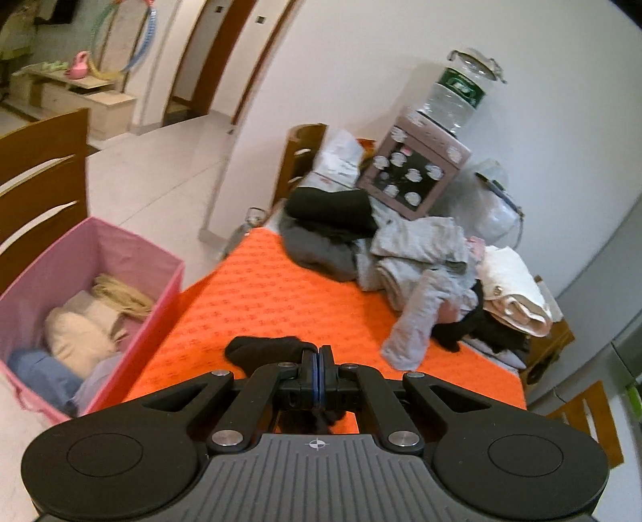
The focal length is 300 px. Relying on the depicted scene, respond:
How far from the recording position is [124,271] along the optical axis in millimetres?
635

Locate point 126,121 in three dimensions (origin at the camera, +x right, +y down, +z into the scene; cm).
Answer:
(-187.9, -150.9, 216.5)

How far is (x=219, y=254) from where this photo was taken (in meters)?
1.635

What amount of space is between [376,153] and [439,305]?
691 mm

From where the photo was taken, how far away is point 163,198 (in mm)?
1774

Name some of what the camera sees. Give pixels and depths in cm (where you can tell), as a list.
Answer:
- wooden chair (42, 173)
- pink box (80, 304): 56.3 cm

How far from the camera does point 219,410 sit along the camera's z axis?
0.078 m

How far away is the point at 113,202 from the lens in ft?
5.044

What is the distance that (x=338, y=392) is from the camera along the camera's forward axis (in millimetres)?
96

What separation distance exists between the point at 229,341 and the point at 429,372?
382mm

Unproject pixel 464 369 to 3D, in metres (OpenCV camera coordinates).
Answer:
(0.325, 0.208, 0.590)

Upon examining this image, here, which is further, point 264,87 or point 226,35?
point 226,35

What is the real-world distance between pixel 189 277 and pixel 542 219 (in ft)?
5.823

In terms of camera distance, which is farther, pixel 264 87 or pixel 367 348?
pixel 264 87

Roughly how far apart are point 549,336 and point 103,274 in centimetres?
164.1

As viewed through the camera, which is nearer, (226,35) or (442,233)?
(442,233)

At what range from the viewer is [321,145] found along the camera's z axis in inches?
43.42

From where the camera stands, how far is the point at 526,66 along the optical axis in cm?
77.9
